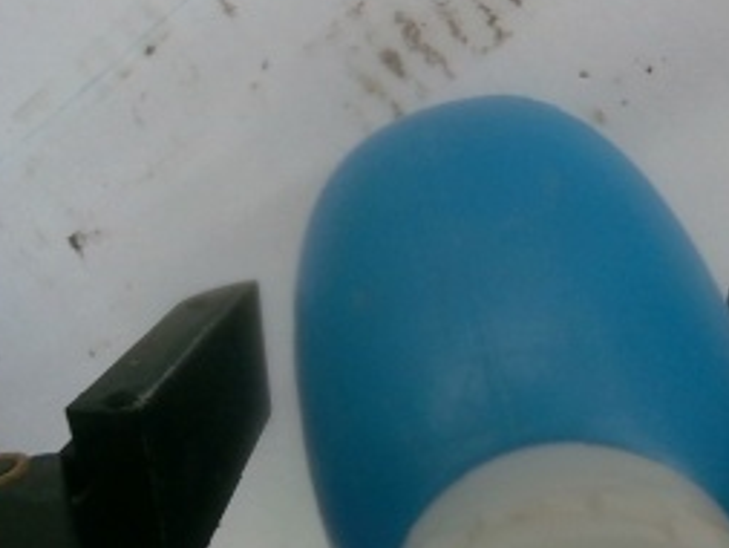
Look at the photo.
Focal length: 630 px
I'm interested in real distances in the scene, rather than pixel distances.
How far do you reckon the spot at <7, 419> is from the spot at <361, 125>?
=> 7.2 in
Estimate the camera's range to the spot at <237, 162>.
=> 9.1 in
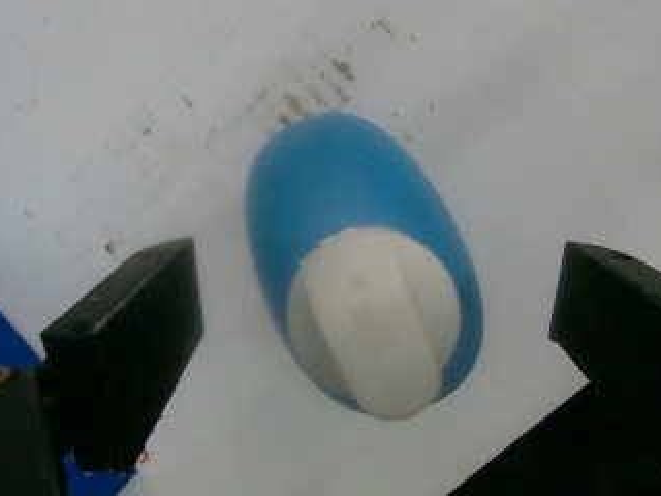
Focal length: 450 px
How far do you reckon the spot at <643, 100> is from the spot at <343, 273>?
=> 10.4 in
Estimate the camera's range to the spot at <40, 385>.
=> 2.6 in
